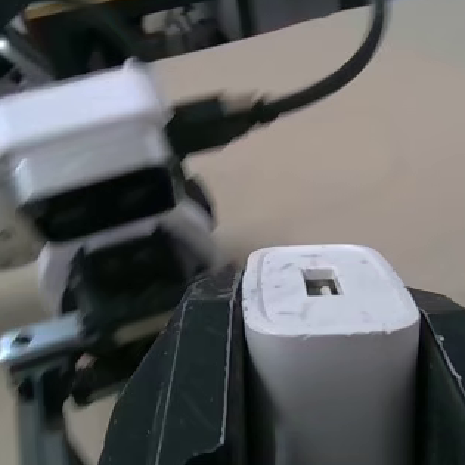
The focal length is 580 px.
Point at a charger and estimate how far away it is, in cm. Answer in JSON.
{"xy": [331, 390], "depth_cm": 6.9}
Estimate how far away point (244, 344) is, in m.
0.07
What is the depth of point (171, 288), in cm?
18.8
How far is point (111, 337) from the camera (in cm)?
18.3
